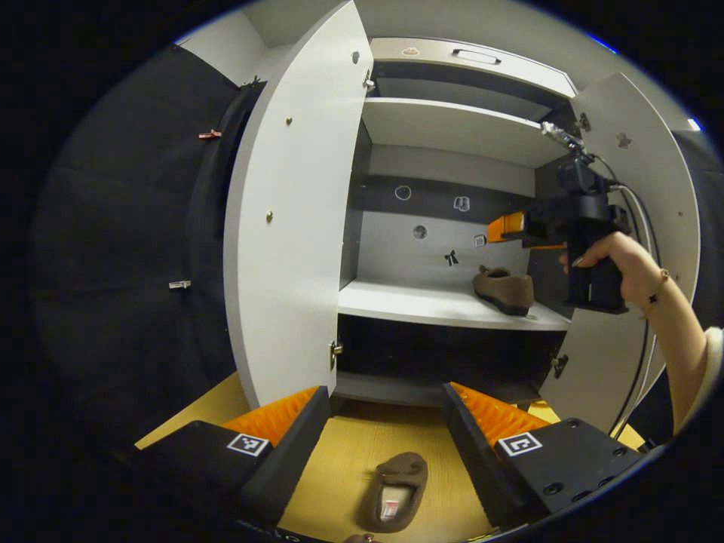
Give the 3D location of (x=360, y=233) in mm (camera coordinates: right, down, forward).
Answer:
(-6, -113, 623)

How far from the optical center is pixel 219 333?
91.6cm

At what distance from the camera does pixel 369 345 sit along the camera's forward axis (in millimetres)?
623

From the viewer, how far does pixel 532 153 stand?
0.43 m

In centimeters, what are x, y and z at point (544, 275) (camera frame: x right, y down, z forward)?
(44.4, 0.9, 46.9)

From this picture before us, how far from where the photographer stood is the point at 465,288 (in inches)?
23.78

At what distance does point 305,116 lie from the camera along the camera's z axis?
0.19 m

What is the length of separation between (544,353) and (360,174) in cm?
63.6

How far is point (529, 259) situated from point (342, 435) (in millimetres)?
693

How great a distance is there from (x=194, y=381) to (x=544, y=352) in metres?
1.35

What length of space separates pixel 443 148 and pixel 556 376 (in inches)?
27.08

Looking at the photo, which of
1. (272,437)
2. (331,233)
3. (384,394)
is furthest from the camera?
(384,394)

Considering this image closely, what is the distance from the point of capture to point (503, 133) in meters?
0.39

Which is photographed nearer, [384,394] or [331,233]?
[331,233]

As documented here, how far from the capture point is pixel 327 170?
0.28 metres

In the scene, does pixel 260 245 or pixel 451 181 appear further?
pixel 451 181

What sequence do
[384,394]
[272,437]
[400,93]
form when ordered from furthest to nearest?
[400,93] > [384,394] > [272,437]

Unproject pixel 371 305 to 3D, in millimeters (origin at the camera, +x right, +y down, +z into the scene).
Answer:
(16, 67, 420)

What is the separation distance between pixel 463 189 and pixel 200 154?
3.443 ft

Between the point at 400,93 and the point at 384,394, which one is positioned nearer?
the point at 384,394

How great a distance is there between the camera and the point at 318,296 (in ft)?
1.04

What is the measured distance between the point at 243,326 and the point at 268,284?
0.05 m

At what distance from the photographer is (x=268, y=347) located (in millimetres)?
195
